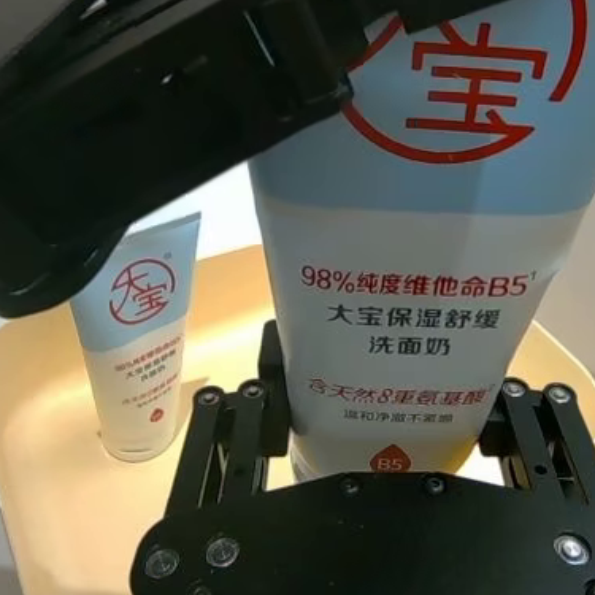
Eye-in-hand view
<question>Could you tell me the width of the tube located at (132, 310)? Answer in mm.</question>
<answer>62 millimeters</answer>
